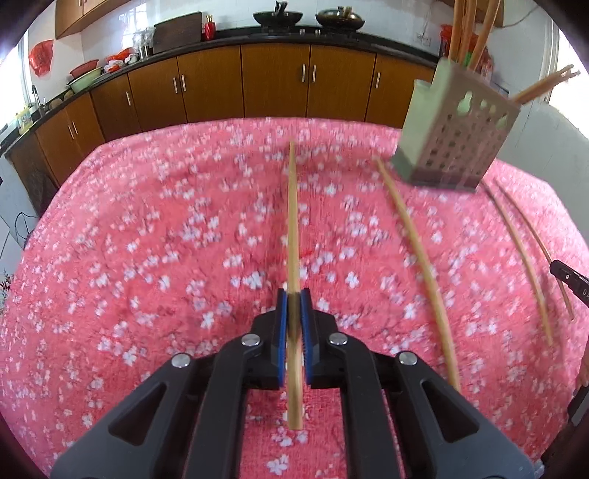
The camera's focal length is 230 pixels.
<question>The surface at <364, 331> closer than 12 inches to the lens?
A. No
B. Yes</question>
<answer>B</answer>
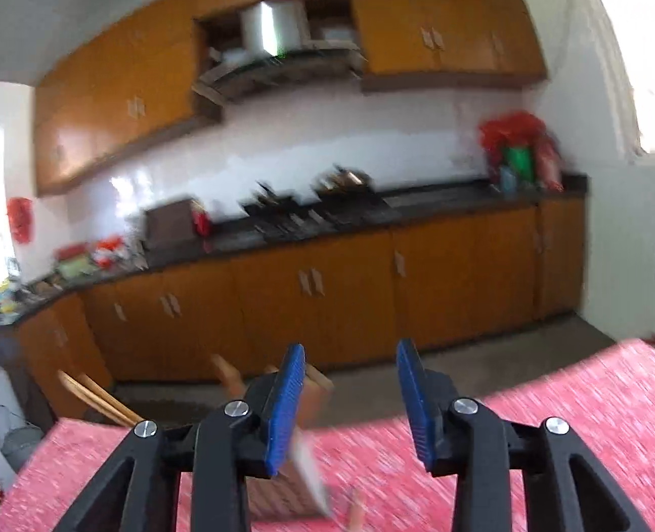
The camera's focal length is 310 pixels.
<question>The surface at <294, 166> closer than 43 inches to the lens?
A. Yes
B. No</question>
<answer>B</answer>
